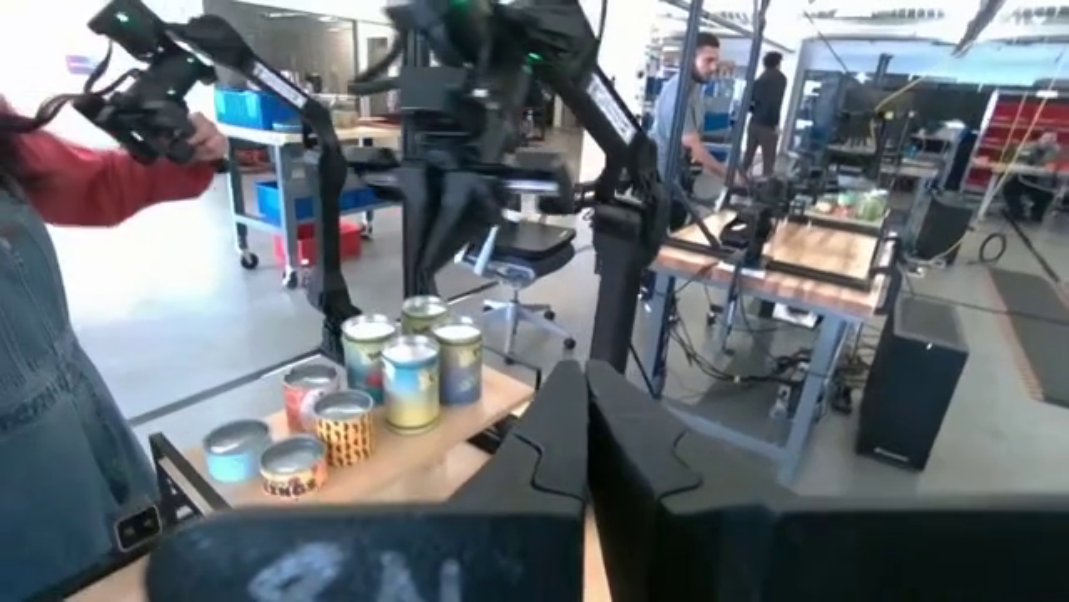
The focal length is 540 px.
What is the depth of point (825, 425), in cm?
249.2
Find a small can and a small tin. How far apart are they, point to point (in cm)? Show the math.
Small can: pixel (294, 457), depth ≈ 54.3 cm
Small tin: pixel (410, 353), depth ≈ 62.5 cm
Difference across the image ≈ 13.7 cm
Depth difference = 62.5 − 54.3 = 8.2 cm
Distance = √(difference across the image² + depth difference²) = √(13.7² + 8.2²) = 16.0 cm
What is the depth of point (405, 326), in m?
0.709
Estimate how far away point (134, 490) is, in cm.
66.7
